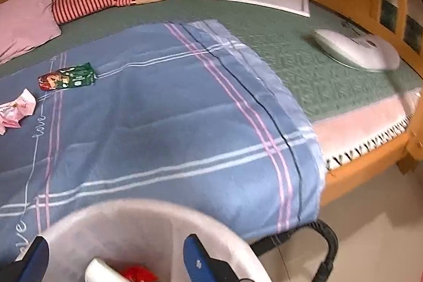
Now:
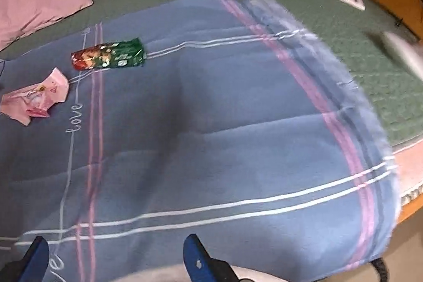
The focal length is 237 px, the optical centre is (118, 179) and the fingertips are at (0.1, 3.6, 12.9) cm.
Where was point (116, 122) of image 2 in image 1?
[69, 126]
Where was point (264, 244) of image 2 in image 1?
[178, 200]
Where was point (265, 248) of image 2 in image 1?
[179, 203]
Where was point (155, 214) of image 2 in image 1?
[92, 183]
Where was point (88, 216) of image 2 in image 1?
[45, 190]
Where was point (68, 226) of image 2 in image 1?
[30, 200]
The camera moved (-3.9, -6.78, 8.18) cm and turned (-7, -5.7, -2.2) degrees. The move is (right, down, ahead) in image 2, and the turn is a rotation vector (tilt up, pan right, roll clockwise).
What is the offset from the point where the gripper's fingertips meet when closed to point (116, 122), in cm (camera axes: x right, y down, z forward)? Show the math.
Match in image 1: (69, 126)
Lens distortion: small
Without the rotation = (69, 126) rotated by (7, 5.7, 2.2) degrees = (95, 94)
Parallax in y = 94 − 122 = -28 px
Pixels from centre = 94 − 179 = -85 px
Depth = (focal length × move down − pixels from centre × move ahead) ÷ parallax = (237 × (-6.78) − (-85) × 8.18) ÷ (-28) = (-1606.86 − (-695.3)) ÷ (-28) = -911.56 ÷ (-28) = 32.6 cm
Right of the camera = (x − centre x) × depth ÷ focal length = (116 − 118) × 32.6 ÷ 237 = -0.3 cm
Down from the camera = (y − centre y) × depth ÷ focal length = (122 − 179) × 32.6 ÷ 237 = -7.8 cm
From the fingertips = (right, down, depth) − fingertips = (-0.3, -7.8, 32.6) − (0.1, 3.6, 12.9) = (-0.4, -11.4, 19.7) cm
Between the fingers? no
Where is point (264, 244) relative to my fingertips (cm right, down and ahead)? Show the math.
Match in image 1: (178, 200)
Lens distortion: too large to triangulate
Depth by eye ≈ 18.7 cm
Right of the camera ≈ 13.8 cm
Down from the camera ≈ 6.2 cm
From the fingertips = (right, down, depth) − fingertips = (13.8, 6.2, 18.7) − (0.1, 3.6, 12.9) = (13.7, 2.6, 5.8) cm
Between the fingers? no
